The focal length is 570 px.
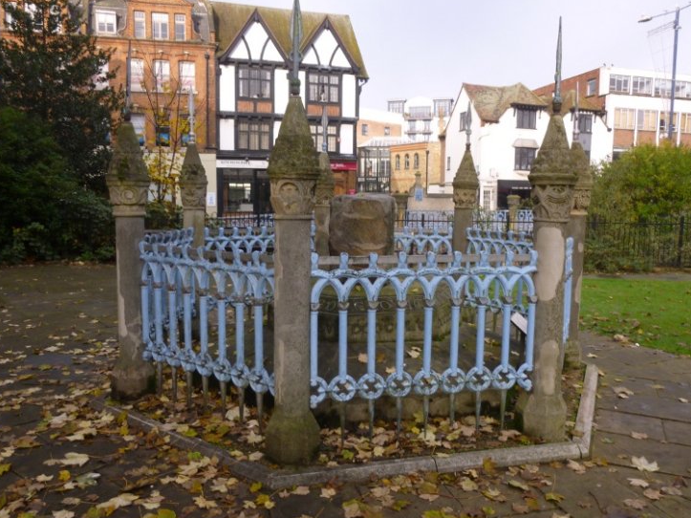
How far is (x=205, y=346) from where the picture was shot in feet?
16.1

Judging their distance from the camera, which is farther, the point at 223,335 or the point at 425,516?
the point at 223,335

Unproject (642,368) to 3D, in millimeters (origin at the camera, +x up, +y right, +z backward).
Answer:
(-1368, 3715, -7061)

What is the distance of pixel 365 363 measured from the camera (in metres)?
5.32

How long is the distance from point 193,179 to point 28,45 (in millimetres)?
15776

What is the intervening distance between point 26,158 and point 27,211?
1606mm

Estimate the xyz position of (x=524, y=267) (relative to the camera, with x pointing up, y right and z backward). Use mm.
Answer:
(-69, 1511, -4795)

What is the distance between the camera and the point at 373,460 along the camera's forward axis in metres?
4.38

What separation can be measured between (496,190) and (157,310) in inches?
1631

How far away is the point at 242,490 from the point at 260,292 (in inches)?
57.0

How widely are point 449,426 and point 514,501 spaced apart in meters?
1.10

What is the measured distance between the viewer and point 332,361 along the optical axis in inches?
212

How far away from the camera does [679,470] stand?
4.38m

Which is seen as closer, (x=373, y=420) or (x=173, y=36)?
(x=373, y=420)

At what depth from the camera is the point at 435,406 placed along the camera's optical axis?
5.16 m

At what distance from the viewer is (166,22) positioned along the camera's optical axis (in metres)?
34.1

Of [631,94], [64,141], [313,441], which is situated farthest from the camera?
[631,94]

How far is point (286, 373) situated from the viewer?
14.2 ft

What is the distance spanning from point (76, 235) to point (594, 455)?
1666cm

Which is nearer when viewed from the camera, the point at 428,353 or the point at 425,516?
the point at 425,516

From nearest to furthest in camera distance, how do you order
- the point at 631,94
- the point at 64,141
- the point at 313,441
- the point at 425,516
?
the point at 425,516, the point at 313,441, the point at 64,141, the point at 631,94

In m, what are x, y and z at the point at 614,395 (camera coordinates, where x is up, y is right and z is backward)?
(-1.46, 2.89, -6.08)

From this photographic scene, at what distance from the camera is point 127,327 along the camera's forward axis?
5586 millimetres
